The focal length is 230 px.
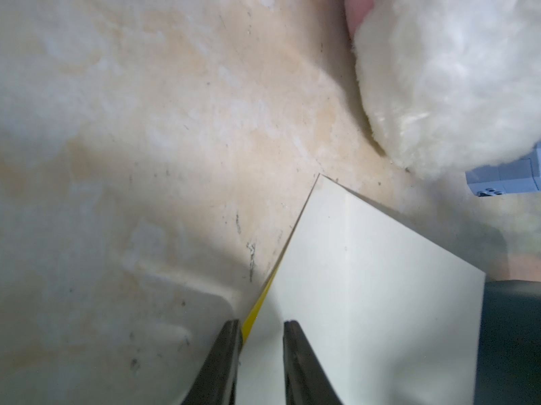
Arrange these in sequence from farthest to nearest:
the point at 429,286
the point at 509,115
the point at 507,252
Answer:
1. the point at 507,252
2. the point at 429,286
3. the point at 509,115

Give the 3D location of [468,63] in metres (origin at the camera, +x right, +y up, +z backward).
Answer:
(0.069, 0.045, -0.081)

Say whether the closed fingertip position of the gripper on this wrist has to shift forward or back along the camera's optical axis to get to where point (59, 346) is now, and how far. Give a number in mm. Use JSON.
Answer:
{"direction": "back", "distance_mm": 29}

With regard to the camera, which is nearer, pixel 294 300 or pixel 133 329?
pixel 133 329

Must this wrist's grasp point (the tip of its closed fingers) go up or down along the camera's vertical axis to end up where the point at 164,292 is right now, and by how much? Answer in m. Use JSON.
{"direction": "up", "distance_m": 0.020}

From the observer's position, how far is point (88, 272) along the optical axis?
0.234 feet

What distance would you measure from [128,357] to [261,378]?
5.3 cm

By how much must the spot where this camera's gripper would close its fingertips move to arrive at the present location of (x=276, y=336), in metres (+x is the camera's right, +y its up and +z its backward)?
(0.005, -0.006, -0.007)

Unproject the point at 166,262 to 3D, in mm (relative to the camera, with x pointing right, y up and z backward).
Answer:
(-39, -21, -84)

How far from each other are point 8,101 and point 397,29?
130 millimetres

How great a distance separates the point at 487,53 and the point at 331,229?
0.087 metres

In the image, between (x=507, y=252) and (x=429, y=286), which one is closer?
(x=429, y=286)

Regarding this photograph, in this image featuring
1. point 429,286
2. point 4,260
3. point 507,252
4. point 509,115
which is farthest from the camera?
point 507,252

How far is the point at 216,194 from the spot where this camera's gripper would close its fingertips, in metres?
0.058

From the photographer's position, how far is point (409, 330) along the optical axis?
139mm

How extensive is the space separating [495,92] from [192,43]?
4.70 inches

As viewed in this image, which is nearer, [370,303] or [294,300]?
[294,300]

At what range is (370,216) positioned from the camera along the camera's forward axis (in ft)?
0.465

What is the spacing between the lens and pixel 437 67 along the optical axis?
0.272 ft

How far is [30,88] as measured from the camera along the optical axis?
67mm

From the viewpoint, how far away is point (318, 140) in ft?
0.432

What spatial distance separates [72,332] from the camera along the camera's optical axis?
6.8 cm

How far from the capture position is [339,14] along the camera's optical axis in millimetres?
150

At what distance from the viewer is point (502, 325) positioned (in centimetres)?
17.1

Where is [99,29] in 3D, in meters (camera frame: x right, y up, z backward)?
(-0.060, 0.057, -0.077)

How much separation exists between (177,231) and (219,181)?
0.026 metres

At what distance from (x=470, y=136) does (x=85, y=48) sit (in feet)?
0.508
